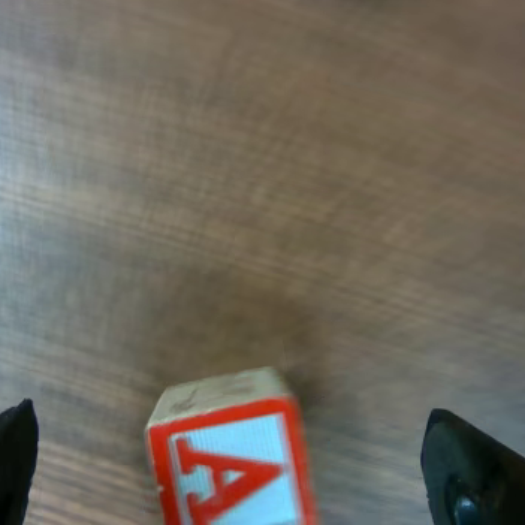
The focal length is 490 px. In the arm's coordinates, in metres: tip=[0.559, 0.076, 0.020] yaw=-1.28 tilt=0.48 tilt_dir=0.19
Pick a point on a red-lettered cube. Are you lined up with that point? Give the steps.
Red-lettered cube: pixel (223, 433)
Where the gripper would land: (229, 432)
Gap right in the picture ~ -0.002 m
Gap up in the picture ~ 0.001 m
Picture right, in the arm's axes = (cos(yaw), sin(yaw)) = (cos(-1.28), sin(-1.28)) = (0.287, -0.958)
Picture up, in the arm's axes = (-sin(yaw), cos(yaw)) = (0.958, 0.287)
Move = gap right * picture right + gap up * picture up = -0.002 * (0.287, -0.958) + 0.001 * (0.958, 0.287) = (0.000, 0.002) m
Goal = tip + move = (0.559, 0.076) + (0.000, 0.002) = (0.559, 0.078) m
Length of the move = sqrt(0.000**2 + 0.002**2) = 0.002 m
Lined up (within 0.02 m)? 0.002 < 0.02, so yes
